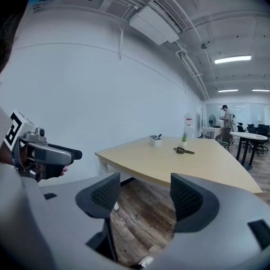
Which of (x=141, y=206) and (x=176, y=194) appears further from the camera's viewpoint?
(x=141, y=206)

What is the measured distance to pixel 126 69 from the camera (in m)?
1.079

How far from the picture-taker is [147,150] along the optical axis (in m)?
0.651

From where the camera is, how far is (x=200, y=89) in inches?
115.39

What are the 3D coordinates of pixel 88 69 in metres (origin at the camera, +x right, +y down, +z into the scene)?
(-0.607, -0.823, 0.775)

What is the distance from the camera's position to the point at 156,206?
0.792 m

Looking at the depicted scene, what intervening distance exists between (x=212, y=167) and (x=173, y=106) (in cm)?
204.5

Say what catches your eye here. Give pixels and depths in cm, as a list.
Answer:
- clip (183, 150): 50.0 cm

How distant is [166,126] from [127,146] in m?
1.275

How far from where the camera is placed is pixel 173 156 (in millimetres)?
487

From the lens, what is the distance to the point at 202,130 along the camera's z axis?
9.206 feet

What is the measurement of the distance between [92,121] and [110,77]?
0.664 m

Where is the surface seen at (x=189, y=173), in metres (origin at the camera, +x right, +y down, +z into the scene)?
(0.238, 0.175, 0.285)

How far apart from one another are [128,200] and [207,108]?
5.560m

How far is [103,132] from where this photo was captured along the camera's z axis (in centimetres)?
98.2

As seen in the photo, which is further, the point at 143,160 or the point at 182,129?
the point at 182,129

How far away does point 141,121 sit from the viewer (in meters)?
1.328

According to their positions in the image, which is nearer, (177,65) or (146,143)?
(146,143)
